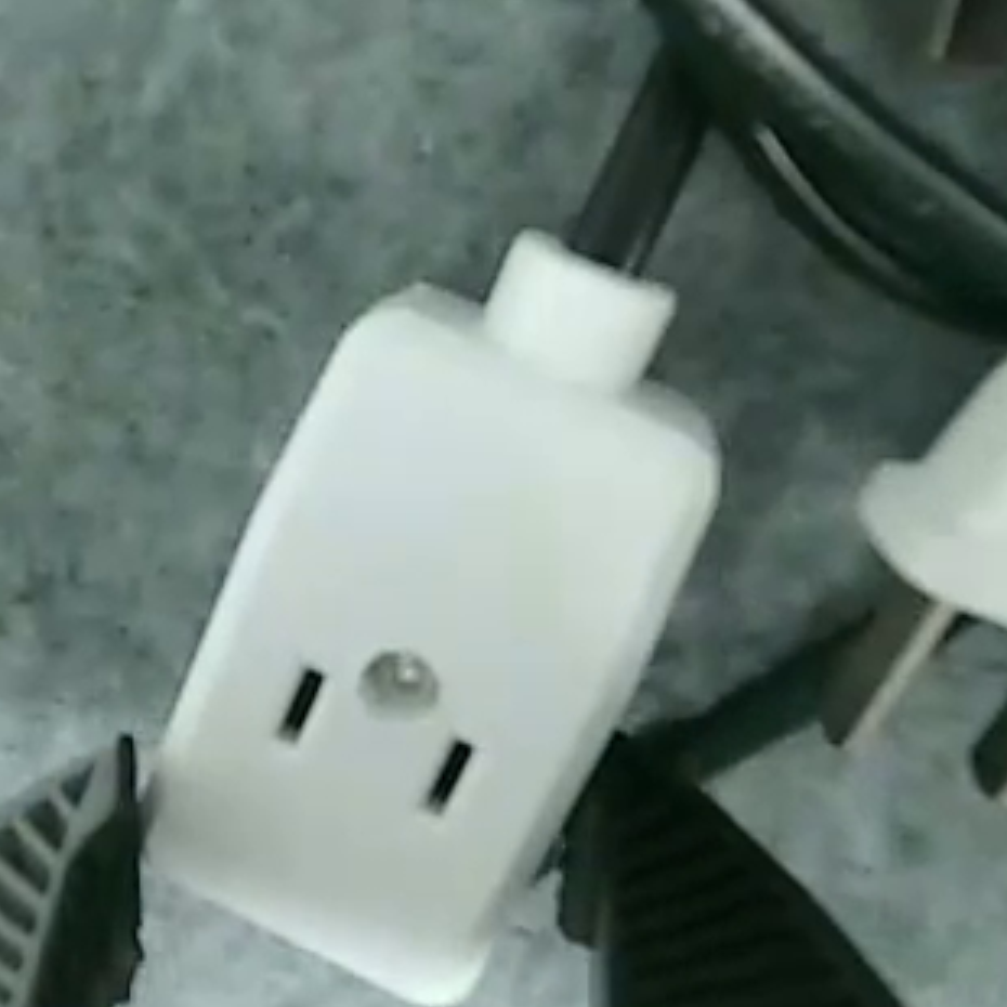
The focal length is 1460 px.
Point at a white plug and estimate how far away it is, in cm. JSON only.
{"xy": [479, 521], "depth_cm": 10.4}
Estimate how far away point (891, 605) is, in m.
0.109
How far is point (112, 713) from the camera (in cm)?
13.3
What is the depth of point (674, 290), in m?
0.112
